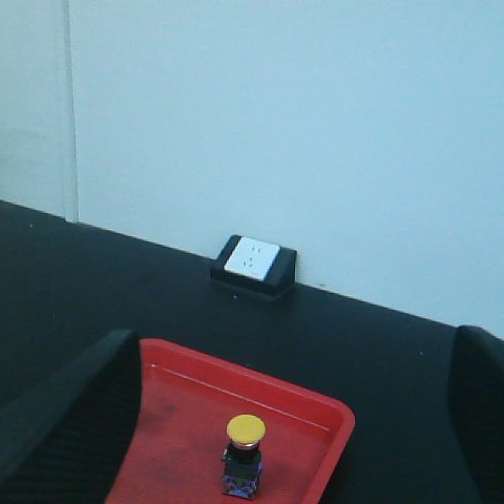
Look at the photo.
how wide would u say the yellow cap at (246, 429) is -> 3.8 cm
